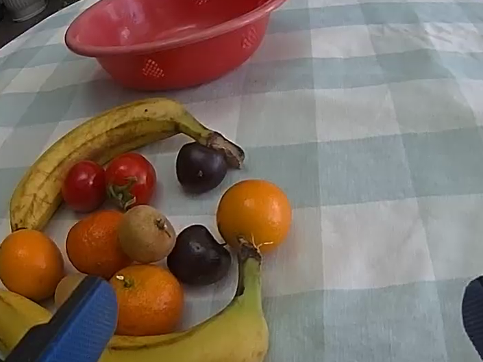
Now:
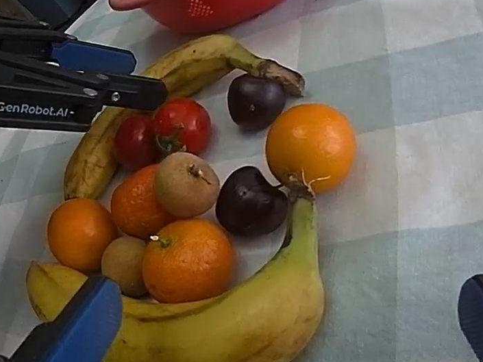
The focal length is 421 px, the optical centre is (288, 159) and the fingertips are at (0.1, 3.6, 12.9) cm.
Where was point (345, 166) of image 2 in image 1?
[282, 235]
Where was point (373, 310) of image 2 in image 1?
[304, 351]
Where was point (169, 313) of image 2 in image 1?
[139, 343]
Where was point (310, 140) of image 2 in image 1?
[259, 211]
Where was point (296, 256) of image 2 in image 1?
[249, 304]
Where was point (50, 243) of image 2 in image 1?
out of view
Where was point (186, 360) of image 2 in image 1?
out of view
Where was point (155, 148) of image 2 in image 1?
[105, 195]
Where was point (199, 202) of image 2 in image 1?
[159, 251]
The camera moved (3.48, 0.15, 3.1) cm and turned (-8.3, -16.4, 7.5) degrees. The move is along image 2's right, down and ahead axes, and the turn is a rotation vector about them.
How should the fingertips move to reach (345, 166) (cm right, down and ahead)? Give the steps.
Same point in image 1: (282, 235)
Lens distortion: small
Without the rotation = (282, 235) rotated by (8.3, 16.4, -7.5) degrees = (411, 167)
Parallax in x = 411 − 345 = 66 px
Pixels from centre = 411 − 288 = 123 px
Depth = (focal length × move right − pixels from centre × move ahead) / parallax = (421 × 3.48 − 123 × 3.1) / 66 = (1465.08 − 381.3) / 66 = 1083.78 / 66 = 16.4 cm
Right of the camera = (x − centre x) × depth / focal length = (345 − 288) × 16.4 / 421 = 2.2 cm
Down from the camera = (y − centre y) × depth / focal length = (166 − 159) × 16.4 / 421 = 0.3 cm
Offset = (right, down, depth) − fingertips = (2.2, 0.3, 16.4) − (0.1, 3.6, 12.9) = (2.1, -3.3, 3.5) cm
If I closed now, would that point be between the fingertips? no
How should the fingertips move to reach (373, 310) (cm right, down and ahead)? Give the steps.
Same point in image 1: (304, 351)
Lens distortion: noticeable, but triangulation still works here
Without the rotation = (304, 351) rotated by (8.3, 16.4, -7.5) degrees = (447, 279)
Parallax in x = 447 − 373 = 74 px
Pixels from centre = 447 − 288 = 159 px
Depth = (focal length × move right − pixels from centre × move ahead) / parallax = (421 × 3.48 − 159 × 3.1) / 74 = (1465.08 − 492.9) / 74 = 972.18 / 74 = 13.1 cm
Right of the camera ≈ 2.8 cm
Down from the camera ≈ 5.0 cm
Offset = (right, down, depth) − fingertips = (2.8, 5.0, 13.1) − (0.1, 3.6, 12.9) = (2.7, 1.4, 0.2) cm
If I closed now, would that point be between the fingertips? maybe
